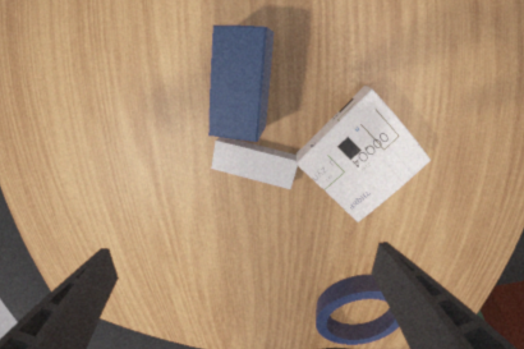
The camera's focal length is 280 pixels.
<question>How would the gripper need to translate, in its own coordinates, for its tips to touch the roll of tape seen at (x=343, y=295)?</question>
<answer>Right: 3.8 in, then down: 4.9 in, then forward: 4.0 in.</answer>
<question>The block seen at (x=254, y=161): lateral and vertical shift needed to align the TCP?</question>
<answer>Right: 0.4 in, then up: 0.1 in.</answer>
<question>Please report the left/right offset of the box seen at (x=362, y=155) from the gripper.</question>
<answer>Right: 3.2 in.</answer>
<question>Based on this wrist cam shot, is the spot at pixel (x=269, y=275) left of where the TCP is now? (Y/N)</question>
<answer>N.</answer>
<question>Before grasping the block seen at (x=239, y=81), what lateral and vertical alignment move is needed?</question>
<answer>Left: 0.1 in, then up: 2.5 in.</answer>
